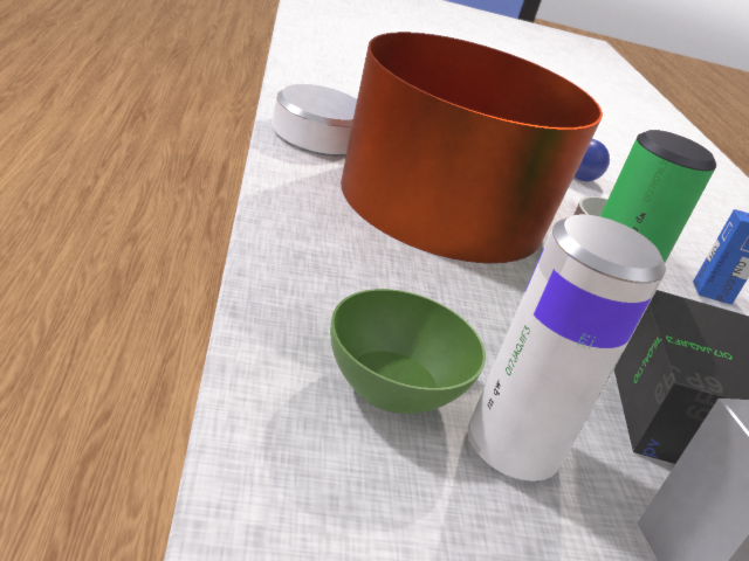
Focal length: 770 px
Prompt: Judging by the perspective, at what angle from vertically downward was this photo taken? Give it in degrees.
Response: 58

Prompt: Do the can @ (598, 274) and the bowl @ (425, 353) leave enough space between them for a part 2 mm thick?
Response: yes

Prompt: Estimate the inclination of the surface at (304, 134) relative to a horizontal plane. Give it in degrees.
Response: 90

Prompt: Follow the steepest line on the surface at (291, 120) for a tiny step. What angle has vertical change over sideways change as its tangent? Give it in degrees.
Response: 90

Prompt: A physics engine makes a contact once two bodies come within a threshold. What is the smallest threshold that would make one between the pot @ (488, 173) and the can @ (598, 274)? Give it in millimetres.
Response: 161

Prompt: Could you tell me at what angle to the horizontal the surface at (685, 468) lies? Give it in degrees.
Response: 90

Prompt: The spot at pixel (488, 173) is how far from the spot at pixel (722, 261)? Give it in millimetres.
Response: 218

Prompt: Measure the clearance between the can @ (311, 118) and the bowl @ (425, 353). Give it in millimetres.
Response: 251

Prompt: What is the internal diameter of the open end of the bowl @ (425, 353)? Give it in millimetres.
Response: 83

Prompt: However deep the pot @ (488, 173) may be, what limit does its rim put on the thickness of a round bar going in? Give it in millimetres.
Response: 183

